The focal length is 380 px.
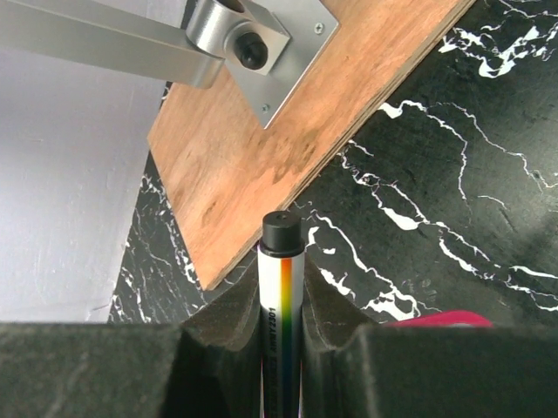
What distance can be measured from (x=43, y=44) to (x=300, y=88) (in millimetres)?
166

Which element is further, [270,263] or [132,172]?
[132,172]

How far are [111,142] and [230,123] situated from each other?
222 millimetres

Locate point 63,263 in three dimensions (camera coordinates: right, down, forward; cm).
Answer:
(-30.8, 7.8, 54.2)

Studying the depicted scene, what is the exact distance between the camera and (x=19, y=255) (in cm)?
50.0

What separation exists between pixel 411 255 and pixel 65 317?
56.7 cm

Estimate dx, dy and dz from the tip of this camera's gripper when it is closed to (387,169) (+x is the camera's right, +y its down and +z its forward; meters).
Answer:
(0.076, -0.045, 0.098)

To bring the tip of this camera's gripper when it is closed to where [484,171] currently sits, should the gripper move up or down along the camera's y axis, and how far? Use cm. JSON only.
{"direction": "up", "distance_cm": 3.9}

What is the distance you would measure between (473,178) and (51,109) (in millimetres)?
447

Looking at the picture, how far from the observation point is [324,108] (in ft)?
0.887

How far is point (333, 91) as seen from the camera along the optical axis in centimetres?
26.4

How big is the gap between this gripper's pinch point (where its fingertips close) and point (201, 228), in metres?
0.253

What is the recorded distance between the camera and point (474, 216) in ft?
0.678

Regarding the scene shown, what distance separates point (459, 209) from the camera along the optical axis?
21.3 cm

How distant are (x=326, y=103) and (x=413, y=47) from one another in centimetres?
6.9

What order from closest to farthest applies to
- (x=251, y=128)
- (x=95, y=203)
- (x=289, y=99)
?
(x=289, y=99) < (x=251, y=128) < (x=95, y=203)

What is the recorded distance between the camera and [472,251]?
20.8cm

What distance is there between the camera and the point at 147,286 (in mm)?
514

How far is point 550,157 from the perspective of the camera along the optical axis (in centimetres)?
18.0

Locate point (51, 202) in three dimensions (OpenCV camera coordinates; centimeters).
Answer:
(-29.3, -0.8, 49.0)

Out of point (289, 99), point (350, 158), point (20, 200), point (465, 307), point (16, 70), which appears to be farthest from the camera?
point (20, 200)

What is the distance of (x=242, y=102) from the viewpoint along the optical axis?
33.9cm

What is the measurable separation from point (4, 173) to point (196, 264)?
0.257 meters

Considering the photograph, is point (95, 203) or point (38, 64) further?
point (95, 203)

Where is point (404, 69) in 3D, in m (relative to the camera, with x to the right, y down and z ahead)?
(0.077, -0.086, 0.230)

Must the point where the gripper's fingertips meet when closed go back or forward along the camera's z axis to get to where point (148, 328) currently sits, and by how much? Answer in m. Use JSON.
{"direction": "back", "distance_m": 0.115}

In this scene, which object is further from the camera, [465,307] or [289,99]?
[289,99]
